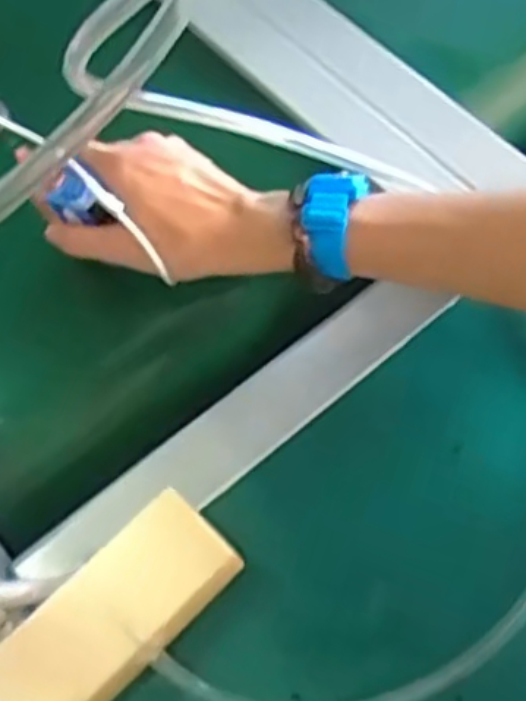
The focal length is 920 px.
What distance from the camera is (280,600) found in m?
0.456

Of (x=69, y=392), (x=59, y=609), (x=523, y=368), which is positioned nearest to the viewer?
(x=59, y=609)

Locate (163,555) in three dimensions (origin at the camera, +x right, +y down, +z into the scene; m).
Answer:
(-0.046, 0.096, 0.449)

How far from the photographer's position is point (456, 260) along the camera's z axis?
452 mm

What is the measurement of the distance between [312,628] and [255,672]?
3.3 cm

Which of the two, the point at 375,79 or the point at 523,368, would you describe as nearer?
the point at 523,368

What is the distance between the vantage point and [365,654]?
1.443 ft

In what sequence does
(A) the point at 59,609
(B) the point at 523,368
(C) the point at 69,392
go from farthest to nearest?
1. (C) the point at 69,392
2. (B) the point at 523,368
3. (A) the point at 59,609

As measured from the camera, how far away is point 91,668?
43.2 cm

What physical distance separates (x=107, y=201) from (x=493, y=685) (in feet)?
1.015

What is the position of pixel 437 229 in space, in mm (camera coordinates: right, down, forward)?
(87, -60, 448)

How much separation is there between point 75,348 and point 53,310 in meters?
0.028

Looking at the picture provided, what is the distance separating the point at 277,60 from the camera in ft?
2.070

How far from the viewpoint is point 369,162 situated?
53.9cm

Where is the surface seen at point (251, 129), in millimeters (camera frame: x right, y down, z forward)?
(-6, -123, 510)

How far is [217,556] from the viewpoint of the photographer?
0.452 metres

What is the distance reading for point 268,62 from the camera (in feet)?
2.075

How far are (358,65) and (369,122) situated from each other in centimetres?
4.7

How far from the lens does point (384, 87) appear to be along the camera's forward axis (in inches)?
23.80

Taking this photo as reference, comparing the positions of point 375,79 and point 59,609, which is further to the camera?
point 375,79

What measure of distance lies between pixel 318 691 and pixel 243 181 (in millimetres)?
279

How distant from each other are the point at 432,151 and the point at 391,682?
0.317 meters
